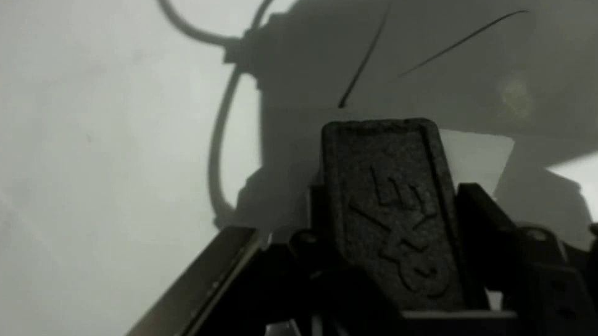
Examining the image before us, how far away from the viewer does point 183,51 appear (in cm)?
29.2

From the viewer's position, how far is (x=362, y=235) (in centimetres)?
15.2

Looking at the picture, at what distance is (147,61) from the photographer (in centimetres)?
28.9

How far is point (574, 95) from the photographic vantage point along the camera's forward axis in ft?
0.829

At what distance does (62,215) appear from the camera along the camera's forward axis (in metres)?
0.235

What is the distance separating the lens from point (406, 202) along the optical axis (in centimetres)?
16.1

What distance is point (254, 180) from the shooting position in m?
0.239

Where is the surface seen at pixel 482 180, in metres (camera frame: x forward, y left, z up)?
(0.231, -0.095, -0.007)

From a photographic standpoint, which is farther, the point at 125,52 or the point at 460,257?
the point at 125,52

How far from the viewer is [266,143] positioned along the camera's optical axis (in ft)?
0.823

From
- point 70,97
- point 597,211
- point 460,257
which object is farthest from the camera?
point 70,97

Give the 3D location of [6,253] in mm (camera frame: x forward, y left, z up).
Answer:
(227, 142, -42)

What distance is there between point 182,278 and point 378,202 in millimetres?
79

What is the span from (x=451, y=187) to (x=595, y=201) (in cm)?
10.6

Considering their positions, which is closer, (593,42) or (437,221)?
(437,221)

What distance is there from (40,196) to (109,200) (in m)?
0.037

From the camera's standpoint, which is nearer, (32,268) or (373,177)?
(373,177)

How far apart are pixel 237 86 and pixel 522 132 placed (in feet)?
0.541

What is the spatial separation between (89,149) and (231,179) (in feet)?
0.274

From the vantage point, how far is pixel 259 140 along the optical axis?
25.3cm

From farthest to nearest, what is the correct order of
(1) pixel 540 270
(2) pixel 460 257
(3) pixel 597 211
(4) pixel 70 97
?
(4) pixel 70 97 → (3) pixel 597 211 → (2) pixel 460 257 → (1) pixel 540 270

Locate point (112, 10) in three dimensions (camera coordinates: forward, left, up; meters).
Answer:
(0.316, 0.128, 0.108)

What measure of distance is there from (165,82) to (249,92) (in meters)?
0.052
